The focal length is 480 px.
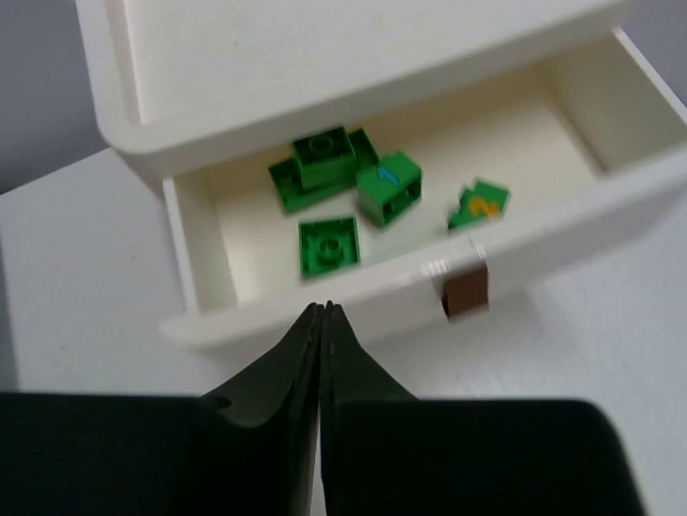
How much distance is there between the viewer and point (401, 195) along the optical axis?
267mm

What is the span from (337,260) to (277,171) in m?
0.072

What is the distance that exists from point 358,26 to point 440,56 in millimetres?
51

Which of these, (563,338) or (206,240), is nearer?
(206,240)

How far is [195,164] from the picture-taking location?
228mm

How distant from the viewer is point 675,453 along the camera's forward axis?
355 millimetres

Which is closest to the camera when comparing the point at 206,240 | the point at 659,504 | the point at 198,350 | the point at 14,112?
the point at 198,350

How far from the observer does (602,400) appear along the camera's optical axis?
1.234 ft

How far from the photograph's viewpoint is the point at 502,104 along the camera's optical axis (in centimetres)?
30.0

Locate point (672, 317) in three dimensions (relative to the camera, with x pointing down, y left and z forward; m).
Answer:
(0.049, -0.274, 0.396)

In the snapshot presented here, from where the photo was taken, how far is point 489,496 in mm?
29

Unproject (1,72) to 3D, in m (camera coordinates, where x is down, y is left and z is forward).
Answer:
(-0.182, 0.334, 0.469)

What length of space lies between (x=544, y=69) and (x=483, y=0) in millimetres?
80

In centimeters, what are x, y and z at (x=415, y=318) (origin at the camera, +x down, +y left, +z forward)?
(3.0, -3.6, 24.0)

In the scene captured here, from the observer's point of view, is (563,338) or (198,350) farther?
(563,338)

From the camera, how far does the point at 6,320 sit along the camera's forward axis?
480 millimetres

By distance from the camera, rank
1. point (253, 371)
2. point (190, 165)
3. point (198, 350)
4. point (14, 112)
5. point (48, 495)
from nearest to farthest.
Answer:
point (48, 495)
point (253, 371)
point (198, 350)
point (190, 165)
point (14, 112)

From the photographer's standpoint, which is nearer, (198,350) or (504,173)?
(198,350)

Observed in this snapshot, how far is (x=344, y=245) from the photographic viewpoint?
0.262 m

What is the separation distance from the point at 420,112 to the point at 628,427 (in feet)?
0.944

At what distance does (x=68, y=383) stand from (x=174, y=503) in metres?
0.486

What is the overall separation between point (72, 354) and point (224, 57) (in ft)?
1.129

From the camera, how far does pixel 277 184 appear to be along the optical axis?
286 millimetres
